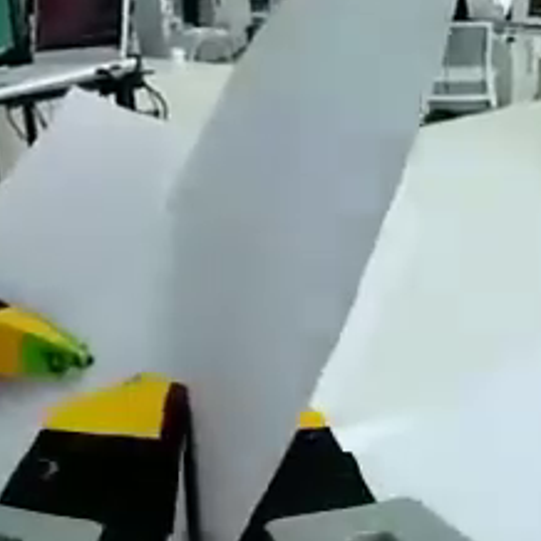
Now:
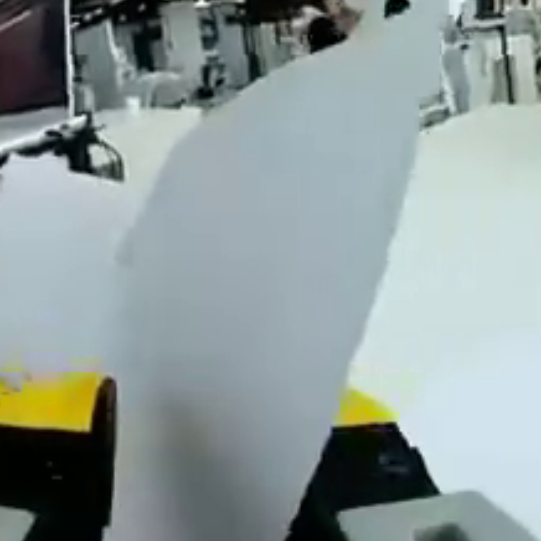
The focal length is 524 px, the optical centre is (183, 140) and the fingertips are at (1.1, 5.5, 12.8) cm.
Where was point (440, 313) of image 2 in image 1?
[465, 304]
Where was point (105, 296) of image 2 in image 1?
[152, 238]
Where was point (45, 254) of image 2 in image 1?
[93, 189]
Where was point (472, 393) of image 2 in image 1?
[487, 391]
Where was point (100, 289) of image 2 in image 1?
[143, 228]
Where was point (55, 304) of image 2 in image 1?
[98, 241]
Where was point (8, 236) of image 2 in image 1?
[53, 168]
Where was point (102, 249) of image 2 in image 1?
[148, 188]
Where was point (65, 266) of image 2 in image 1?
[113, 203]
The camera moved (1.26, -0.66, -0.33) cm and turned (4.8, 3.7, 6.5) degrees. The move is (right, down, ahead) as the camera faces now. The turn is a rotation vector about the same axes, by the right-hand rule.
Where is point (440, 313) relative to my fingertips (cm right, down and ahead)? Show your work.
In image 1: (465, 304)
Lens distortion: too large to triangulate
Estimated depth ≈ 32.2 cm
Right of the camera ≈ 18.1 cm
Down from the camera ≈ 12.2 cm
Offset = (right, down, depth) − fingertips = (18.1, 12.2, 32.2) − (1.1, 5.5, 12.8) = (17.0, 6.7, 19.4) cm
Between the fingers? no
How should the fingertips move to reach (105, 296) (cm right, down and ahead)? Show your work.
In image 1: (152, 238)
Lens distortion: too large to triangulate
Estimated depth ≈ 24.0 cm
Right of the camera ≈ -3.7 cm
Down from the camera ≈ 7.4 cm
Offset = (right, down, depth) − fingertips = (-3.7, 7.4, 24.0) − (1.1, 5.5, 12.8) = (-4.8, 1.9, 11.2) cm
Between the fingers? no
